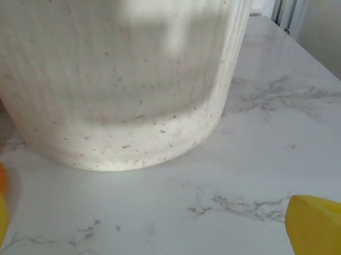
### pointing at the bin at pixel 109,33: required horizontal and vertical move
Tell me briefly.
0.019 m to the left and 0.043 m up.

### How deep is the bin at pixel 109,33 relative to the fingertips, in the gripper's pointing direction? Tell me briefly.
Close to 0.073 m.

